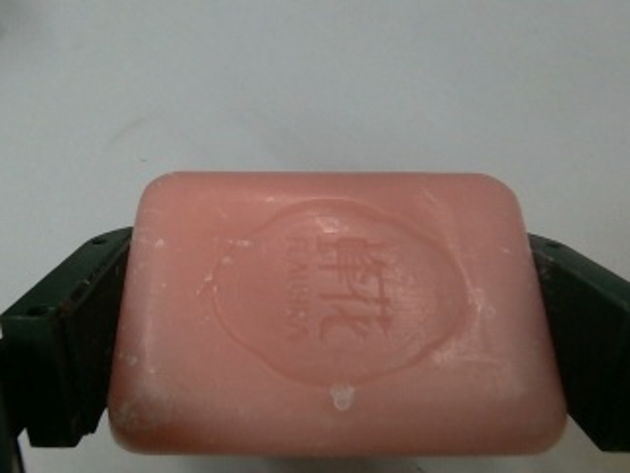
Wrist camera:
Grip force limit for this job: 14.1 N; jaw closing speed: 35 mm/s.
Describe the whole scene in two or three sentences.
A pink bar of soap with rounded corners sits between two dark gripper jaws, one on each side. Its face has a raised or pressed oval-like outline with characters and lettering inside, turned sideways in this view. The background is a plain pale grey surface.
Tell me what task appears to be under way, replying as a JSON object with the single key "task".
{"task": "gripping a bar of soap"}
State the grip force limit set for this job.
The grip force limit is 14.1 N.
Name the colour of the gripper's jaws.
The gripper's jaws are black.
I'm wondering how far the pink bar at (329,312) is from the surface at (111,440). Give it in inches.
2.6 inches
